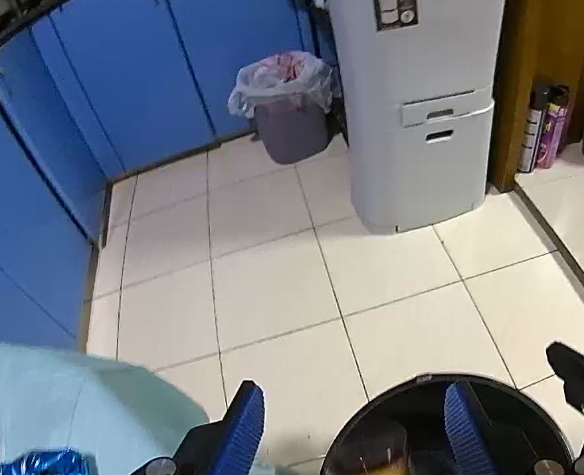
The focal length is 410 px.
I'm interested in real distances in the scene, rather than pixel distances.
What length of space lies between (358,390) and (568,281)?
0.578 meters

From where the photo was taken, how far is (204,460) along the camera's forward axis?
80 millimetres

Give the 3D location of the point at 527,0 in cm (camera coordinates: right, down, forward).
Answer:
(45.7, -51.9, 64.7)

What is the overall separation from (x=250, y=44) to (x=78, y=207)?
75.1cm

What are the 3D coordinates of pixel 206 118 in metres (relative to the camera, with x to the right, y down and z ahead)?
(-0.311, -0.429, 1.411)

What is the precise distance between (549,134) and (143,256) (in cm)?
123.3

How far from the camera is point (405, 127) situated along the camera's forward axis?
823 millimetres

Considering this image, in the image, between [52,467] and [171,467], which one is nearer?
[171,467]

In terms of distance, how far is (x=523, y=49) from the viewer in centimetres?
73.5

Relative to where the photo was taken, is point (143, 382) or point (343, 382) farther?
point (343, 382)

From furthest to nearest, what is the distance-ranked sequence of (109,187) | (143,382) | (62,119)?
1. (109,187)
2. (62,119)
3. (143,382)

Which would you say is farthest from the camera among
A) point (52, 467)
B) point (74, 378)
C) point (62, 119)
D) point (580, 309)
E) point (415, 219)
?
point (62, 119)

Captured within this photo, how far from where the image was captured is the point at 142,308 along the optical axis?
1.069 meters

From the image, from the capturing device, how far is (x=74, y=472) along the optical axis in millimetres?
177

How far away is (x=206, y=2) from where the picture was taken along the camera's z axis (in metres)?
1.108

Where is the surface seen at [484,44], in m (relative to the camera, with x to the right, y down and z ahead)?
(0.367, -0.407, 0.701)

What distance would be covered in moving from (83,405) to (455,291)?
2.764 feet

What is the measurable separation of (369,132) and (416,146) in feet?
0.361

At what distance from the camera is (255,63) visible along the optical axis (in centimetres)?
126.9

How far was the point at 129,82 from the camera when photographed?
124.3cm

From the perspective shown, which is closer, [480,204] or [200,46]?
[480,204]

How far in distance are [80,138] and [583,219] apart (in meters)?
1.620

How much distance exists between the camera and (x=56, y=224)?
3.453 ft
